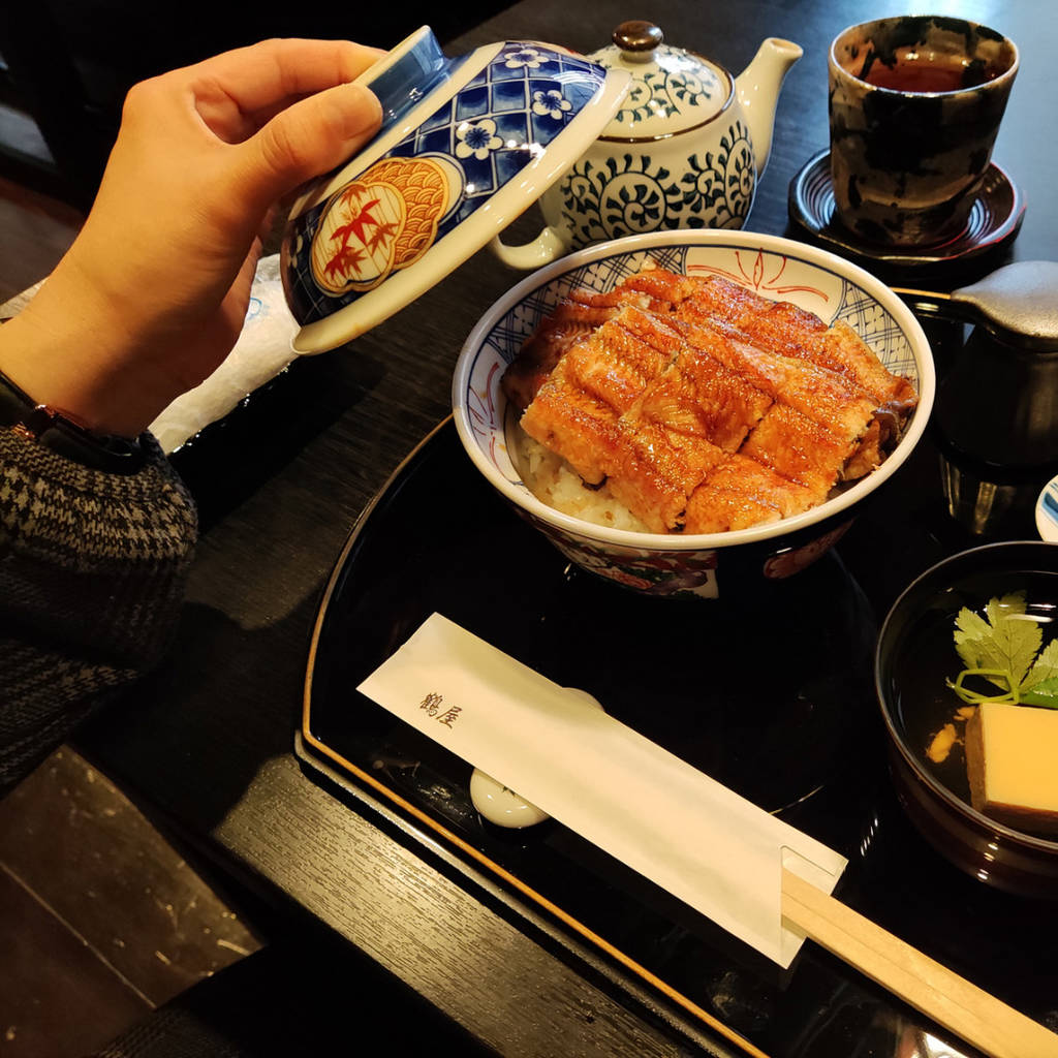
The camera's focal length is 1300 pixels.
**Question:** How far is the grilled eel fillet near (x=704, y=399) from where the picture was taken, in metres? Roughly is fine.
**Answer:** Approx. 0.43 m.

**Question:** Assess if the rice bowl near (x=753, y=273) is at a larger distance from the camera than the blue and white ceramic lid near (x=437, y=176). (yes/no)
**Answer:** Yes.

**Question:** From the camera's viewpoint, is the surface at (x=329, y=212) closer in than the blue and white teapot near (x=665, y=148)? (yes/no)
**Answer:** Yes.

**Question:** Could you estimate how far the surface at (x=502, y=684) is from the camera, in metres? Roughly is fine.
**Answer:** Approx. 0.41 m.

